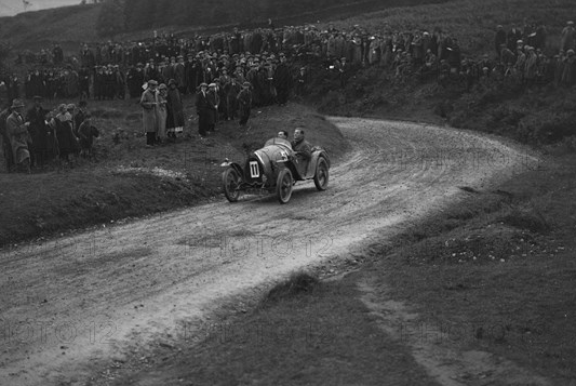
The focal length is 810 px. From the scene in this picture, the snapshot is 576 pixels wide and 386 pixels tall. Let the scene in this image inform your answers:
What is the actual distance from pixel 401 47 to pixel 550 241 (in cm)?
2672

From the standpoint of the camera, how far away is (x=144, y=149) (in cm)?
2426

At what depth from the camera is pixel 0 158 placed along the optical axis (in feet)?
86.0

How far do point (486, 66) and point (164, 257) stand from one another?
25.3m

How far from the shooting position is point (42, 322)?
11.3 m

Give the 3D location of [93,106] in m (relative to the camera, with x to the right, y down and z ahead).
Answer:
(-9.39, -4.17, 39.08)

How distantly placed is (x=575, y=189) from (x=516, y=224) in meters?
4.72

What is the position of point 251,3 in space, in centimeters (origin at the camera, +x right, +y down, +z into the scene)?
(-307, -1582, 6765)

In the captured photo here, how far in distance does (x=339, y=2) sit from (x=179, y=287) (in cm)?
5276

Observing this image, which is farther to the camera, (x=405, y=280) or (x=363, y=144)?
(x=363, y=144)

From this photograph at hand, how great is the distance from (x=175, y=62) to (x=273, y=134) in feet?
41.9

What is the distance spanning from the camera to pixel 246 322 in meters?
11.6

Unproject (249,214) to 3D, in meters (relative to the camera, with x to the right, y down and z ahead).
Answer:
(-0.87, 0.48, 18.13)

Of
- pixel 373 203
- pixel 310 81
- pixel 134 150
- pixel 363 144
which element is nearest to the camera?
pixel 373 203

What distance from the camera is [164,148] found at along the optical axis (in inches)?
950

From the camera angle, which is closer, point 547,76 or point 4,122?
point 4,122

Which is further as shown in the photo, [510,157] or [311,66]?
[311,66]

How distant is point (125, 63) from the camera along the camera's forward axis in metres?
46.4

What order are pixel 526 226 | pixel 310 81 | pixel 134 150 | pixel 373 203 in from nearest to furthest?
pixel 526 226 → pixel 373 203 → pixel 134 150 → pixel 310 81

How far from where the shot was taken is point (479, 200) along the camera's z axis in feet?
64.0

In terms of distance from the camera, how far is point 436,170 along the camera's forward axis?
2350 centimetres

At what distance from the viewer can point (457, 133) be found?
31.1 m

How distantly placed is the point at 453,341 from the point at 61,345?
512 cm
